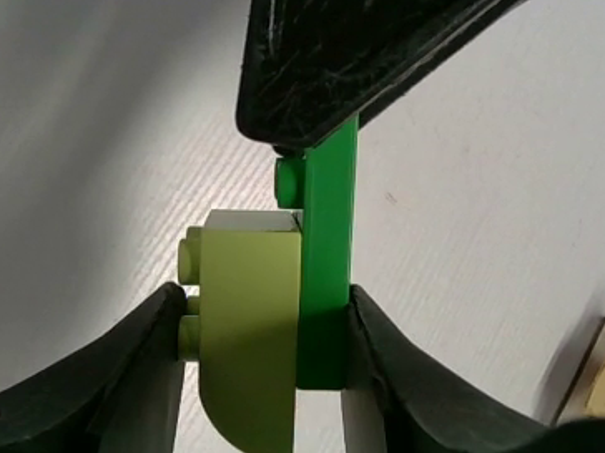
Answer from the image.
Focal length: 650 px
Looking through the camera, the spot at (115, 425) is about 3.3 in away.
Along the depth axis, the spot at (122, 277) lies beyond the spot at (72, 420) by 7.8 in.
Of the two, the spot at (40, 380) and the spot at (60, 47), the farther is the spot at (60, 47).
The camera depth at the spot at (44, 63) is 10.1 in.
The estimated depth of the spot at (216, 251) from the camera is 4.9 in.
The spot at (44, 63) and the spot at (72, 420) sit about 8.6 in from each other.
